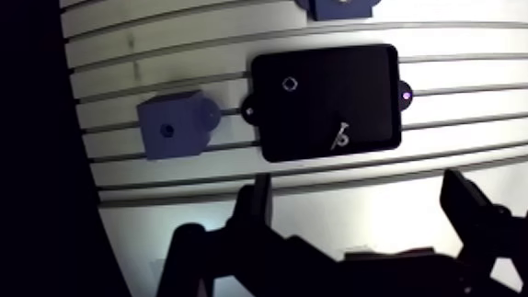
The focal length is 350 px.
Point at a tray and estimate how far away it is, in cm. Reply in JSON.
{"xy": [368, 63], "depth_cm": 47.1}
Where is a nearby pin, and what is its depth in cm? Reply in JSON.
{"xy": [340, 135], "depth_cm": 49.5}
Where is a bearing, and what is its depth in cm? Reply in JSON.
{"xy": [291, 84], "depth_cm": 47.4}
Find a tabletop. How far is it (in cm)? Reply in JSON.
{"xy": [477, 45], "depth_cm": 47.2}
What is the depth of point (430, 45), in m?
0.47
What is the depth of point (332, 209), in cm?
53.0
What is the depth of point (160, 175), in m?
0.52
